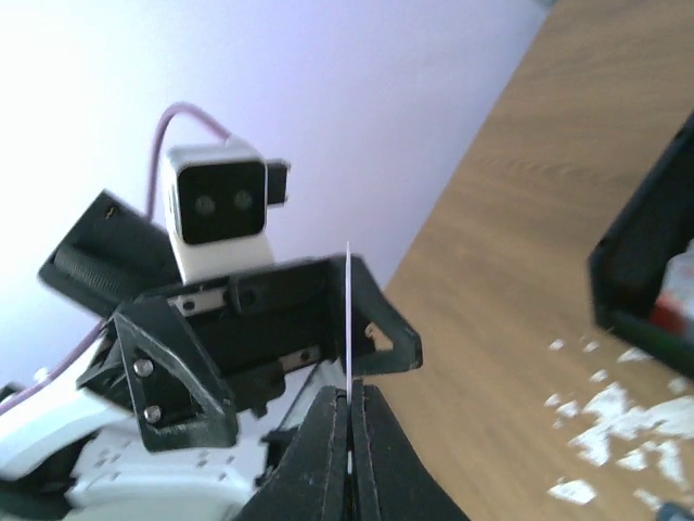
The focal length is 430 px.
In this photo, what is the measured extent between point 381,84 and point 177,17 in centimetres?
30.6

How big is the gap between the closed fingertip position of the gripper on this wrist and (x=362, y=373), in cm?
11.9

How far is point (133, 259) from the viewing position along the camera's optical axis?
24.8 centimetres

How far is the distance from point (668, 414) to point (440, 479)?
232 mm

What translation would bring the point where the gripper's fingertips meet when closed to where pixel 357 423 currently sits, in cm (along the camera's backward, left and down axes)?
(2.0, -0.1, -0.4)

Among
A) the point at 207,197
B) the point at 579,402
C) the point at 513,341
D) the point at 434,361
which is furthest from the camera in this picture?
the point at 434,361

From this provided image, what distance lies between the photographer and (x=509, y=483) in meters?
0.378

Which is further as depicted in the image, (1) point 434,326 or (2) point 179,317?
(1) point 434,326

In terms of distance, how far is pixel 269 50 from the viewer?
619 mm

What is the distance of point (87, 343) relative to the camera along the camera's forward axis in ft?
1.161

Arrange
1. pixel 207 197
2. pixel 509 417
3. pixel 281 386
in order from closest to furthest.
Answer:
pixel 207 197 → pixel 281 386 → pixel 509 417

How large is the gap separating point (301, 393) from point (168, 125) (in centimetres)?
52.4

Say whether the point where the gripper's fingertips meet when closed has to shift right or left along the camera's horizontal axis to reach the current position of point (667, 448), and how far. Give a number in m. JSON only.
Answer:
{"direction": "right", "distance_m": 0.219}

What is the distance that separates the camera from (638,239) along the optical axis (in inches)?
12.22

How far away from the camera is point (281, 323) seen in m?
0.230

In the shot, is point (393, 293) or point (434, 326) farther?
point (393, 293)

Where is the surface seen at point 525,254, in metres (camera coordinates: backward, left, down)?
(-0.484, -0.202, -0.009)

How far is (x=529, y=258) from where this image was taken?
47.4 centimetres

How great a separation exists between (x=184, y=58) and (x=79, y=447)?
19.82 inches

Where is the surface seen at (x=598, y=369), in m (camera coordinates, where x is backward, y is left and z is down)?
(-0.353, -0.209, 0.090)

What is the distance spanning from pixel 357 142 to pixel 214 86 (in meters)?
0.232

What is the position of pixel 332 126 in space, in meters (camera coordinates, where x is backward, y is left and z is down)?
(-0.674, 0.026, -0.216)

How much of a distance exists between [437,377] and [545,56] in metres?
0.488

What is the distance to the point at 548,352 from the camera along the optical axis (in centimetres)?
40.3

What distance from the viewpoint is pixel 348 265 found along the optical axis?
212 mm

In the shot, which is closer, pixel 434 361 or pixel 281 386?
pixel 281 386

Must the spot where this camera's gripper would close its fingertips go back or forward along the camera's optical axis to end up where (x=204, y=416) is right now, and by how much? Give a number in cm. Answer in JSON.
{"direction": "forward", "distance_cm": 5.9}
